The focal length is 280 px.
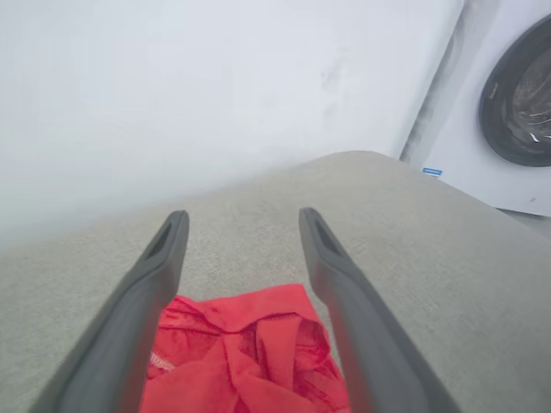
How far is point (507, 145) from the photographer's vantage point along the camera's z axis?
939 mm

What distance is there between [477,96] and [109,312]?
112.6 centimetres

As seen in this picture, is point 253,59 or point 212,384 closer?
point 212,384

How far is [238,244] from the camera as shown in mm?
325

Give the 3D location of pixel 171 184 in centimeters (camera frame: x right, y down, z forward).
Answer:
(-21.3, -4.4, 55.8)

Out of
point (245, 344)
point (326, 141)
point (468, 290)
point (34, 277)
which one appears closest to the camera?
point (245, 344)

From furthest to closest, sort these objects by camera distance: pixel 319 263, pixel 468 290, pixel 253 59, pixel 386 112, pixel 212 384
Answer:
pixel 386 112, pixel 253 59, pixel 468 290, pixel 212 384, pixel 319 263

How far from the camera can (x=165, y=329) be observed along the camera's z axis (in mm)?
227

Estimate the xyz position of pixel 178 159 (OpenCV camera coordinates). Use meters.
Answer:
(-0.192, -0.094, 0.539)

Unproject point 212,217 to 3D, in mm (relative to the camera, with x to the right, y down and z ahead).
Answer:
(-83, 14, 364)

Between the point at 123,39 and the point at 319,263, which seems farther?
the point at 123,39

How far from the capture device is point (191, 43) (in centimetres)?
44.2

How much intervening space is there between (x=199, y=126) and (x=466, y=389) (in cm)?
52.1

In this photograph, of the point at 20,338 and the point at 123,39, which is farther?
the point at 123,39

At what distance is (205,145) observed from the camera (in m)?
0.56

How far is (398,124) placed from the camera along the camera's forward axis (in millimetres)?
1018

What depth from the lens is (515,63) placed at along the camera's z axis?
815mm

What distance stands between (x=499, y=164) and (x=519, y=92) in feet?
0.80

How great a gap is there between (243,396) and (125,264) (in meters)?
0.19

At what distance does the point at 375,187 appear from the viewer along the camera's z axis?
481mm

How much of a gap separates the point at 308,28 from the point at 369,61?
9.75 inches

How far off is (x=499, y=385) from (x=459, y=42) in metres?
0.99

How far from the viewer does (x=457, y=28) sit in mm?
879
